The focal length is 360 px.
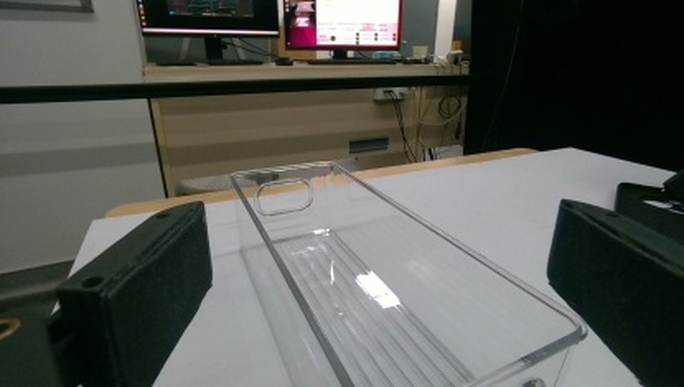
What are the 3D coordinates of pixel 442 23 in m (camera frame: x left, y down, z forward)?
(-0.954, -1.612, 3.374)

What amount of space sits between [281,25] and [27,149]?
1157 millimetres

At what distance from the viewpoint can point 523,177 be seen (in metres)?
0.539

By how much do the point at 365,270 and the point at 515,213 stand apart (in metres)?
0.220

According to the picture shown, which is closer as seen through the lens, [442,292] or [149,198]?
[442,292]

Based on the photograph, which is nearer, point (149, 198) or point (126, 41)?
point (126, 41)

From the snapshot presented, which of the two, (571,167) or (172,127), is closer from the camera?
(571,167)

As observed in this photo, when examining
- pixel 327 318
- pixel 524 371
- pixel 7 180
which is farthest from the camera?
pixel 7 180

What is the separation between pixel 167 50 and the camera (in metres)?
1.886

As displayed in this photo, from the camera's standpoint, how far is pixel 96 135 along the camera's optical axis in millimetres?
1218

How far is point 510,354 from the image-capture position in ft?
0.588

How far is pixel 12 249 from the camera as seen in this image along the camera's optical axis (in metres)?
1.229

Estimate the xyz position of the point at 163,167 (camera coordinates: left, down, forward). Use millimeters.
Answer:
(685, -102, 1367)

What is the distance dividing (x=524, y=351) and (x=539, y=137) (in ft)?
5.405

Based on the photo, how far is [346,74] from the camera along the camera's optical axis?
1.534m

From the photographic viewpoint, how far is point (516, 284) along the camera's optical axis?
16.4cm

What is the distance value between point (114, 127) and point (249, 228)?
1.200 m

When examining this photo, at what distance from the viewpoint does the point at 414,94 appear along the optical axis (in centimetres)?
172.0

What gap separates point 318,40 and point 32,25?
3.728 ft

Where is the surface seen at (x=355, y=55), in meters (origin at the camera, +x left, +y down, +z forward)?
(-0.073, -0.765, 1.969)

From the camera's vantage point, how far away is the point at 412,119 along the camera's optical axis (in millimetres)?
1766

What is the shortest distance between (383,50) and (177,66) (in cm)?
105.6

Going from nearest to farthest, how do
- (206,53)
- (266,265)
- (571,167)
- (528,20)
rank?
(266,265) → (571,167) → (528,20) → (206,53)
